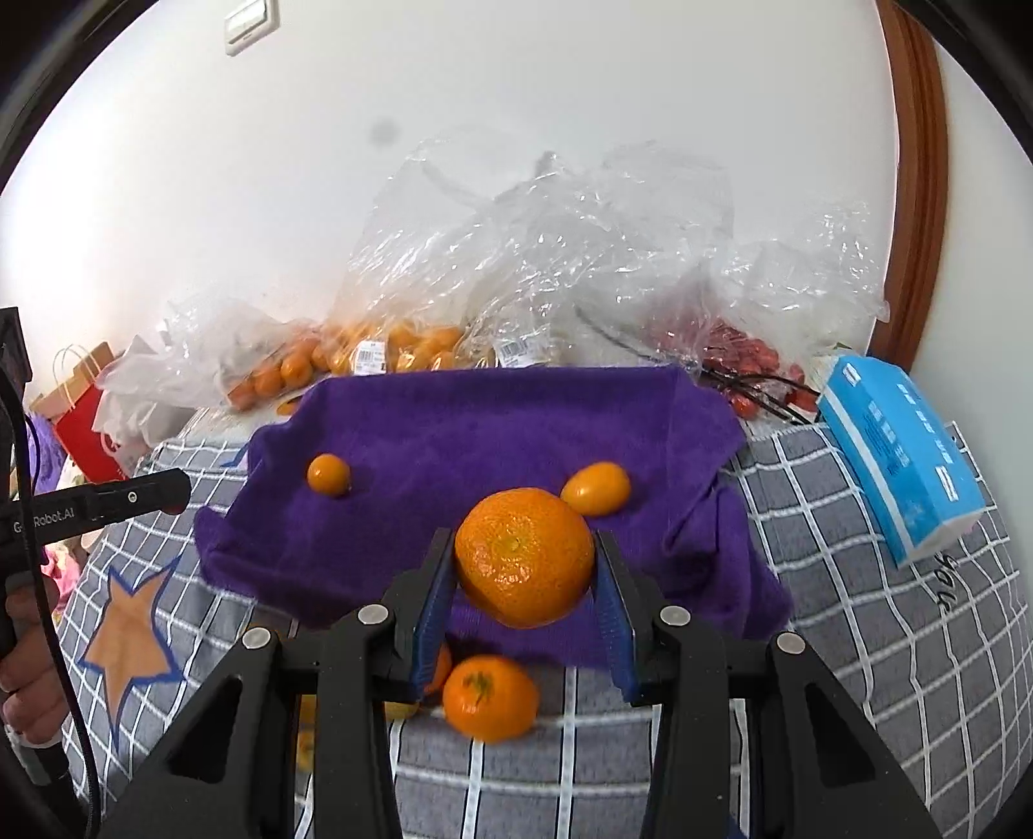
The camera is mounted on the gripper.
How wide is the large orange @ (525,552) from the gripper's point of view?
About 1.5 inches.
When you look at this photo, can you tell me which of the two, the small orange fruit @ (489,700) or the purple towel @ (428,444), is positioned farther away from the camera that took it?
The purple towel.
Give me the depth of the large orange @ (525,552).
About 3.9 inches.
